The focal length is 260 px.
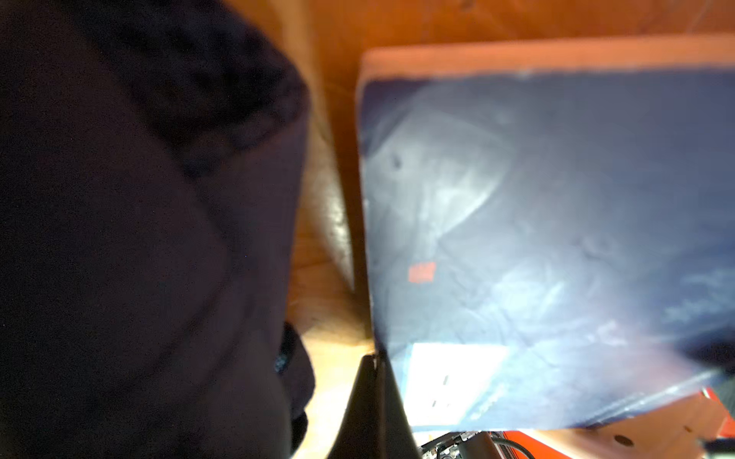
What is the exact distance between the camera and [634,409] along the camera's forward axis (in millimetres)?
127

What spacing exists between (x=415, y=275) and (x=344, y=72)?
4.7cm

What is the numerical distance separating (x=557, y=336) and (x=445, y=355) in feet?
0.12

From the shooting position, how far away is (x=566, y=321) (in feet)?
0.26

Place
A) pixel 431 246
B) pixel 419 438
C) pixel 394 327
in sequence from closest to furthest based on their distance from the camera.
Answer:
pixel 431 246 → pixel 394 327 → pixel 419 438

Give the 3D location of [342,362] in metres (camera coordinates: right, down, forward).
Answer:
(-0.012, 0.051, 0.100)

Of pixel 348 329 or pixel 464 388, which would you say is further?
pixel 464 388

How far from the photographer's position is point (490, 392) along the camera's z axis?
116 millimetres

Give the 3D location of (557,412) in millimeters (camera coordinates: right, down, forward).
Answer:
(94, 92, 131)

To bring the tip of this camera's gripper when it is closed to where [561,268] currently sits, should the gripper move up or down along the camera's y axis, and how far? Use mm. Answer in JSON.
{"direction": "up", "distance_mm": 40}

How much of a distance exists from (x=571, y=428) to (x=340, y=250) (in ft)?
0.59

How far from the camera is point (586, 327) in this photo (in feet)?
0.26

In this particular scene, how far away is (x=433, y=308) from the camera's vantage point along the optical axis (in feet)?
0.25

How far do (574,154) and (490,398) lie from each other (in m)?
0.12

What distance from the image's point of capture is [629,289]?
0.221 feet

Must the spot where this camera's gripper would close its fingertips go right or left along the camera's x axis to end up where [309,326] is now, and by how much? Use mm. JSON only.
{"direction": "left", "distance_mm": 18}

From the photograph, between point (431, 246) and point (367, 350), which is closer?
point (431, 246)

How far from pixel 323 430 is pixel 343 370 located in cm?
6.9

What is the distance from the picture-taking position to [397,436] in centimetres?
6.1

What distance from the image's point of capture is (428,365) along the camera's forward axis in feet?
0.32

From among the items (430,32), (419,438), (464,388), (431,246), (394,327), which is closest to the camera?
(430,32)

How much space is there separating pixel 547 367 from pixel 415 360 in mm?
51

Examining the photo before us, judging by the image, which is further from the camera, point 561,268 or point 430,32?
point 561,268

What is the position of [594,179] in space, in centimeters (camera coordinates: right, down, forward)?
(4.3, -0.7, 5.0)

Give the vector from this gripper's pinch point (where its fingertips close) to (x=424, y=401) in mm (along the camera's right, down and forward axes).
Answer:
(25, 29, 28)

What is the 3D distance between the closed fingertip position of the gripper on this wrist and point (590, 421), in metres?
0.13

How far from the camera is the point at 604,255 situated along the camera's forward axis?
0.06 m
